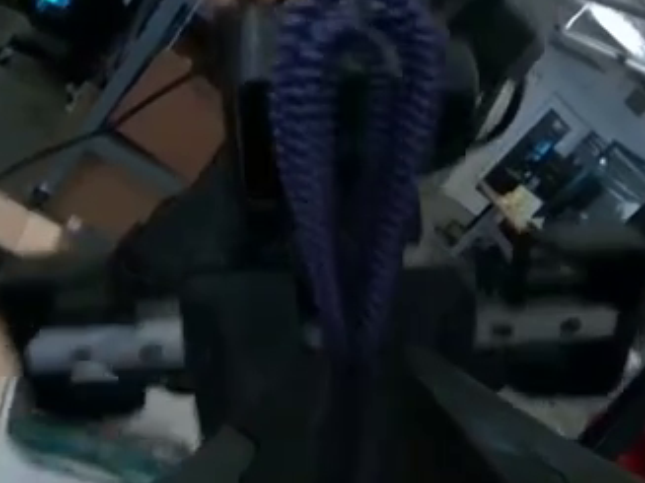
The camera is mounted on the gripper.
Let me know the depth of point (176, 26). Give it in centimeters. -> 210
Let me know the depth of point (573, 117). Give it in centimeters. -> 501
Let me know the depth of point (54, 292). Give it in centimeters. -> 18
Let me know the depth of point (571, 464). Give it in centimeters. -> 6
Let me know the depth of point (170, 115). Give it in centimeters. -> 229
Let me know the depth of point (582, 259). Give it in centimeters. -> 18
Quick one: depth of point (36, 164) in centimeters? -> 237
